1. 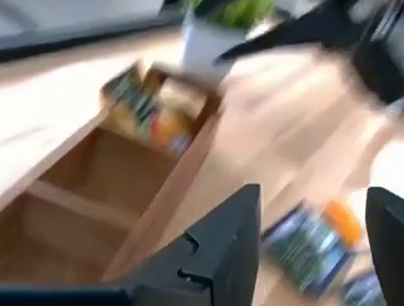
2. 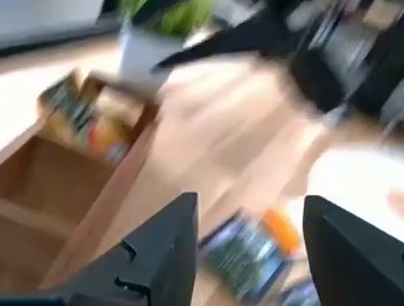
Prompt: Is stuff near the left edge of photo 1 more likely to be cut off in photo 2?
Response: Yes.

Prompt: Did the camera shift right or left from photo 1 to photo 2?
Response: Right.

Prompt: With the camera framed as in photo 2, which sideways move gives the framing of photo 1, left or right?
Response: Left.

